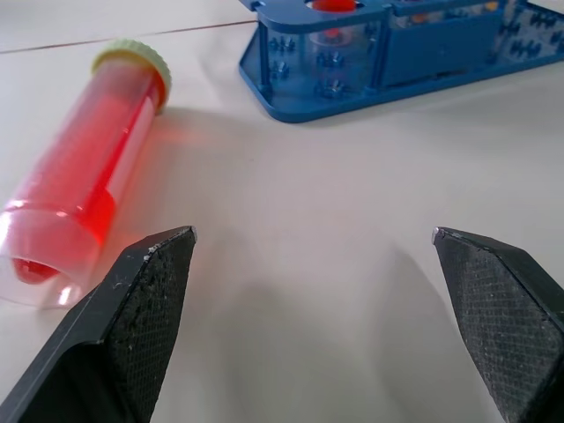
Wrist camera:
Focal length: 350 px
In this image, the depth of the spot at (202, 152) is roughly 15 centimetres.
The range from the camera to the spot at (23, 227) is 9 centimetres.
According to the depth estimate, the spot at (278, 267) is 11 centimetres from the camera.
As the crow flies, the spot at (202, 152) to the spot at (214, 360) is 9 centimetres.
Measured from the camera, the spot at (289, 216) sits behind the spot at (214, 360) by 4 centimetres.
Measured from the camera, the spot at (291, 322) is 10 centimetres away.
